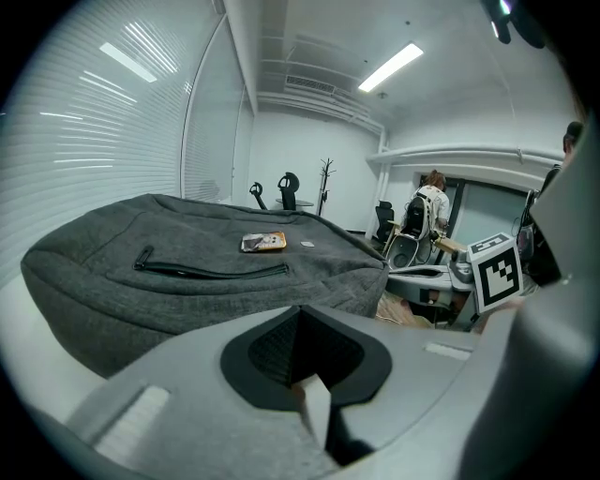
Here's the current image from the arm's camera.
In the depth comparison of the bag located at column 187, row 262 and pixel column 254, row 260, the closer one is the bag located at column 187, row 262.
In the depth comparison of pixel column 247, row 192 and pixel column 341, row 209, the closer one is pixel column 247, row 192.
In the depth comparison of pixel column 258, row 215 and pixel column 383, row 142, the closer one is pixel column 258, row 215.
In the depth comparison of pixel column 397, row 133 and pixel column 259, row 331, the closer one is pixel column 259, row 331.
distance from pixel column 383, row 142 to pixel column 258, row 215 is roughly twelve feet
